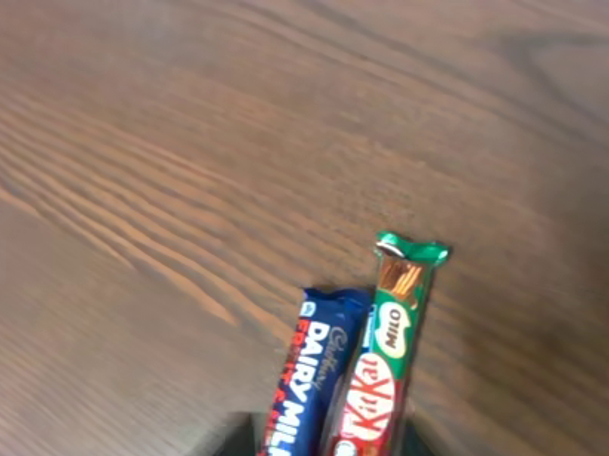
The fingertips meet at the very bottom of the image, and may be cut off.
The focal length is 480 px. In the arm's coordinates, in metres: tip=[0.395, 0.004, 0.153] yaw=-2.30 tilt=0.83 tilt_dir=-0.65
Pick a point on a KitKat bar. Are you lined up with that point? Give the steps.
KitKat bar: at (381, 376)
Where the gripper would land if it went straight down: (343, 448)
Gap right in the picture ≈ 0.019 m
Gap up in the picture ≈ 0.033 m
Picture right, in the arm's axes = (cos(yaw), sin(yaw)) = (cos(-2.30), sin(-2.30)) = (-0.666, -0.746)
Picture up, in the arm's axes = (-sin(yaw), cos(yaw)) = (0.746, -0.666)
Move = gap right · picture right + gap up · picture up = 0.019 · (-0.666, -0.746) + 0.033 · (0.746, -0.666) = (0.012, -0.036) m
Target = tip + move = (0.395, 0.004) + (0.012, -0.036) = (0.407, -0.032) m
Length of the move = √(0.012² + (-0.036)²) = 0.038 m
Lined up (within 0.02 m)? 0.038 ≥ 0.02, so no
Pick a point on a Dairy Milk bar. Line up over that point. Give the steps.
Dairy Milk bar: at (301, 407)
Where the gripper would land if it went straight down: (343, 448)
Gap right in the picture ≈ -0.020 m
Gap up in the picture ≈ 0.018 m
Picture right, in the arm's axes = (cos(yaw), sin(yaw)) = (cos(-2.30), sin(-2.30)) = (-0.666, -0.746)
Picture up, in the arm's axes = (-sin(yaw), cos(yaw)) = (0.746, -0.666)
Move = gap right · picture right + gap up · picture up = -0.020 · (-0.666, -0.746) + 0.018 · (0.746, -0.666) = (0.027, 0.003) m
Target = tip + move = (0.395, 0.004) + (0.027, 0.003) = (0.422, 0.007) m
Length of the move = √(0.027² + 0.003²) = 0.027 m
Already lined up (within 0.02 m)? 0.027 ≥ 0.02, so no
